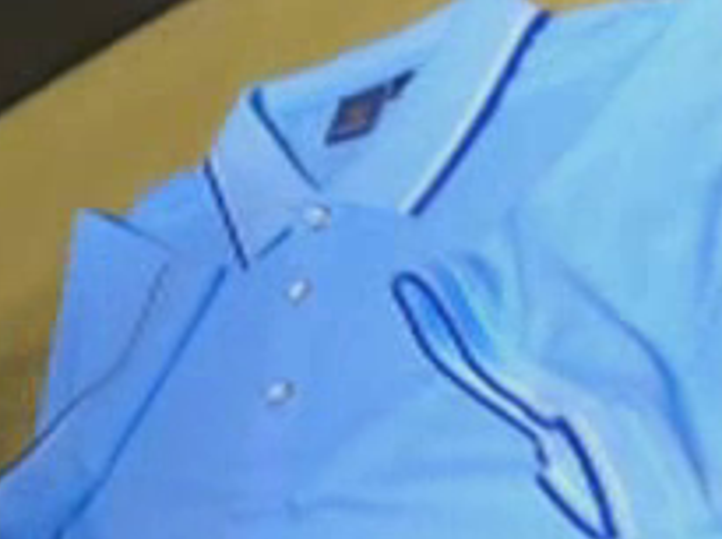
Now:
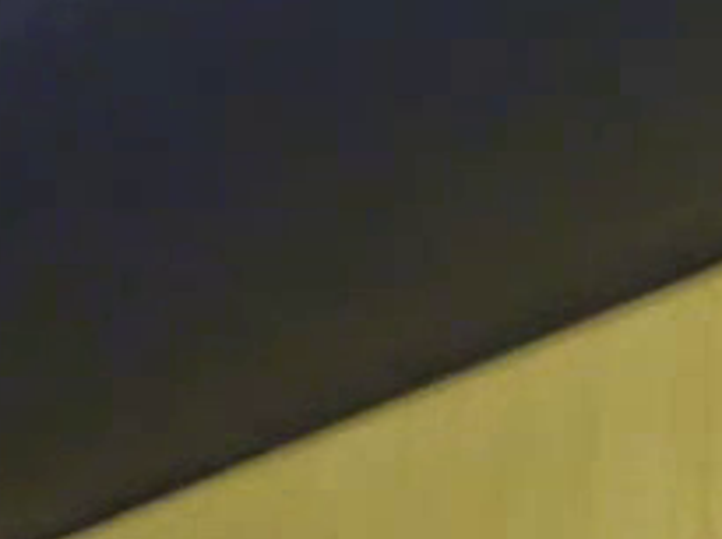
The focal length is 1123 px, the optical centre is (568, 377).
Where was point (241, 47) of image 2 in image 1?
out of view
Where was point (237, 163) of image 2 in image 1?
out of view
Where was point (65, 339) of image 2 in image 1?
out of view
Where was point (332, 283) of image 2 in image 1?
out of view
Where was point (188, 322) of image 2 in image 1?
out of view
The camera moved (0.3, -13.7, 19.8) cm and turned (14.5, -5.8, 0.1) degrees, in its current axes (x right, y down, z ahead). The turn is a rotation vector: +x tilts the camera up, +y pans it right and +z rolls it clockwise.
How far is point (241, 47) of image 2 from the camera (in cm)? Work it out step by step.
Same point in image 1: out of view, so can't triangulate
Depth ~ 28.7 cm
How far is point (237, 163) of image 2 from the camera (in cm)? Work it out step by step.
Same point in image 1: out of view, so can't triangulate
Depth ~ 33.3 cm
